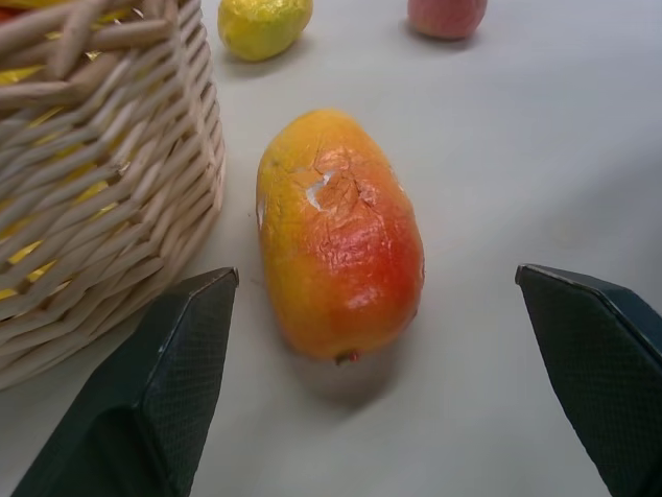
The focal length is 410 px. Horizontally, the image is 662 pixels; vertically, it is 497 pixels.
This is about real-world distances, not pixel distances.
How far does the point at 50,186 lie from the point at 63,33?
0.036 meters

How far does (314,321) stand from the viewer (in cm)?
12.9

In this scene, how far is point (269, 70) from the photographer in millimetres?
294

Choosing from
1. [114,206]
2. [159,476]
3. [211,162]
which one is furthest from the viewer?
[211,162]

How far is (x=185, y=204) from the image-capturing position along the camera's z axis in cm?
15.9

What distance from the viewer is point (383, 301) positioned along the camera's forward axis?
5.02 inches

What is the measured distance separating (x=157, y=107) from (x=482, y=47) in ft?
0.929

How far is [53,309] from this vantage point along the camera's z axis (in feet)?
0.407

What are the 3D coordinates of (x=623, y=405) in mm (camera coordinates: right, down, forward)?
(49, 26, 67)

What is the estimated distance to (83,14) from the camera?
0.308 feet

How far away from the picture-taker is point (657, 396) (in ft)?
0.201

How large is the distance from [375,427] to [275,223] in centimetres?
7.9

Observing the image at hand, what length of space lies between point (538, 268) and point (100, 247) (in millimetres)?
123

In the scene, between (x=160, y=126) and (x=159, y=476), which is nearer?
(x=159, y=476)

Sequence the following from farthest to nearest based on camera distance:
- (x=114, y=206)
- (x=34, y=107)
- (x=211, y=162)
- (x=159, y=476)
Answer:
1. (x=211, y=162)
2. (x=114, y=206)
3. (x=34, y=107)
4. (x=159, y=476)

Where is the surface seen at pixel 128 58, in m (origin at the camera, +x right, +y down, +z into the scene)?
(-0.054, -0.051, 0.109)

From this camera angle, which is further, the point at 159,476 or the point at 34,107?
the point at 34,107

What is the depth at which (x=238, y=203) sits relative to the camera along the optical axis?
0.666 feet

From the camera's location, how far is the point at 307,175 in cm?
15.1

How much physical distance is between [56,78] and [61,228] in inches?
1.55

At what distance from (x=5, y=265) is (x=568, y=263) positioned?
20.9 cm

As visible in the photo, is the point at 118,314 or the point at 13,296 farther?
the point at 118,314

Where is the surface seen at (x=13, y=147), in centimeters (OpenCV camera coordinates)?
(-7.1, -2.3, 9.0)
